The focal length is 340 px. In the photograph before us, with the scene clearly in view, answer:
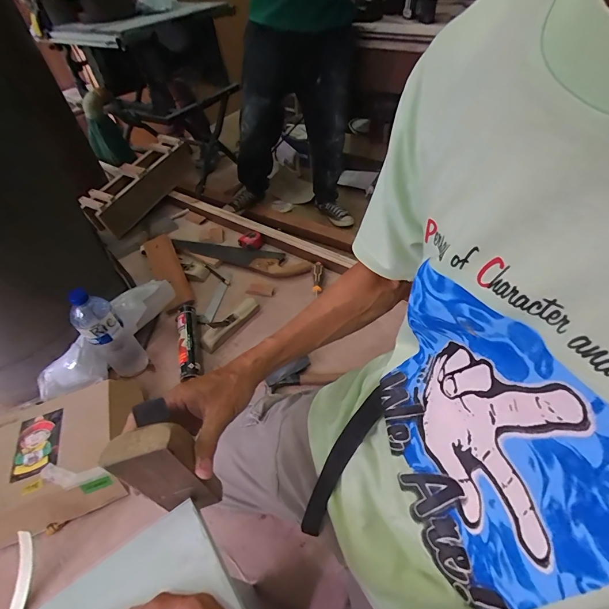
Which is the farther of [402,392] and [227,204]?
[227,204]

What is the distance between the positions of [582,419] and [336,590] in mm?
579

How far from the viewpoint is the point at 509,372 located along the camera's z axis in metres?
0.206

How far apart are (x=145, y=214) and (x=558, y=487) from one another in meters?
1.360

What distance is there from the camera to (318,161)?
1.681m

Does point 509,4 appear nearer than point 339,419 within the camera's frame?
Yes

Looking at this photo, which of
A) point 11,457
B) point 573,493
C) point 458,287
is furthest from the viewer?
point 11,457

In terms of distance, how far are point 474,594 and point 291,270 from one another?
0.897m

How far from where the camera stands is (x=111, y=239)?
1.242m

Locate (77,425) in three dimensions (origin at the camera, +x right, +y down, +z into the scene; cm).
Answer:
(-46.3, 24.8, 69.4)

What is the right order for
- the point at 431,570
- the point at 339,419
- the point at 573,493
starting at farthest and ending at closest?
the point at 339,419 → the point at 431,570 → the point at 573,493

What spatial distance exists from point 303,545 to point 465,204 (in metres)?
0.627

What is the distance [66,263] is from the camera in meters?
0.867

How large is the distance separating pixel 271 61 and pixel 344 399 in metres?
1.335

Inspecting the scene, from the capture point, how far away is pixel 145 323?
2.852 ft

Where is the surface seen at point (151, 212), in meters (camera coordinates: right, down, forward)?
(-0.573, -0.344, 1.272)

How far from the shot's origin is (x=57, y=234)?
0.823 m

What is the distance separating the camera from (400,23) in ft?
4.456

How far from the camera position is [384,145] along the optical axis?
1.939 metres

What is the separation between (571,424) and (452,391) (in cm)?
10.1

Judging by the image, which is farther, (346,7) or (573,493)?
(346,7)

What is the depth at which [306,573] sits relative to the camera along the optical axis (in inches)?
22.38

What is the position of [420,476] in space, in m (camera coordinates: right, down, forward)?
(0.104, 0.154, 0.304)
